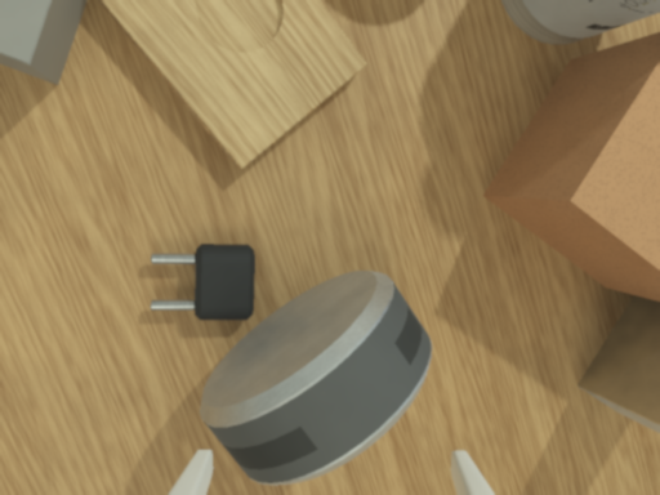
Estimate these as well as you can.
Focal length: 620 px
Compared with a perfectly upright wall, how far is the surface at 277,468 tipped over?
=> 49 degrees.
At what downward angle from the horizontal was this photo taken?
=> 76 degrees.
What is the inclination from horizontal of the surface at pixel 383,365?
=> 25 degrees.
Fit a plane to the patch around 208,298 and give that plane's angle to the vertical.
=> 89 degrees.
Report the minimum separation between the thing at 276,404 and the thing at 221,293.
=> 0.5 centimeters.
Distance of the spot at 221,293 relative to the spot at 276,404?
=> 7.1 centimeters.
